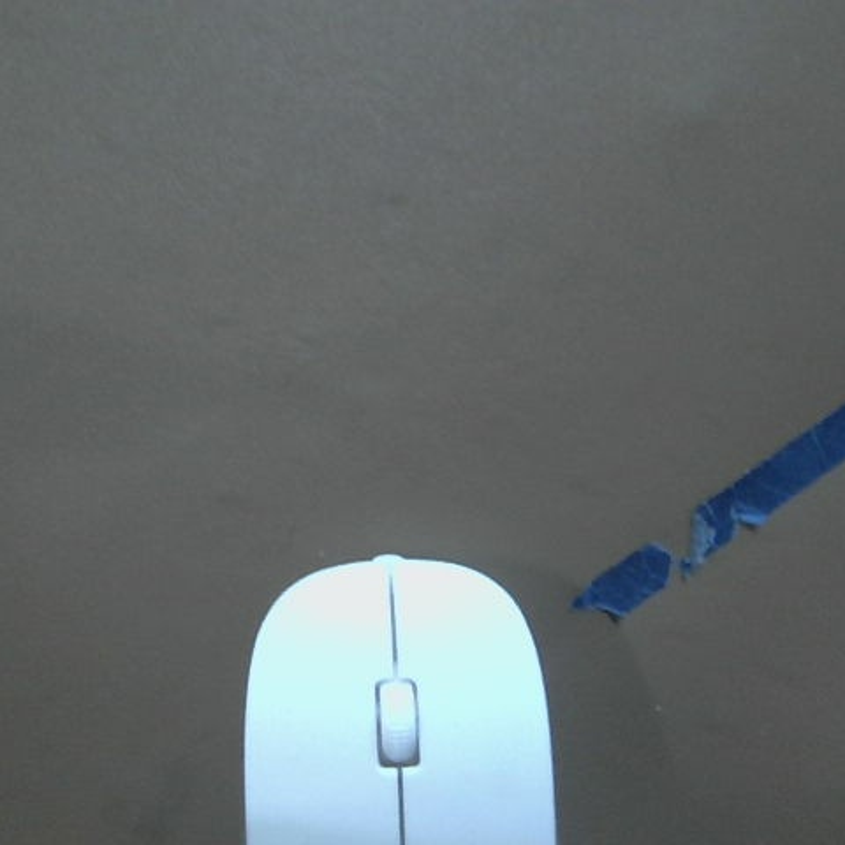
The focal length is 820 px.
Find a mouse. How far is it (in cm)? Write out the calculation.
Position in the image: (396, 729)
Edges: (247, 699), (546, 699)
Span in the image = 546 - 247 = 299 px
True span: about 5.3 cm
Depth = focal length * true span / span in the image = 820 * 5.3 / 299 = 14.5 cm
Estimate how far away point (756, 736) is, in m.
0.17
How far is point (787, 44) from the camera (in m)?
0.15
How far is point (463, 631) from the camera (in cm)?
14.8
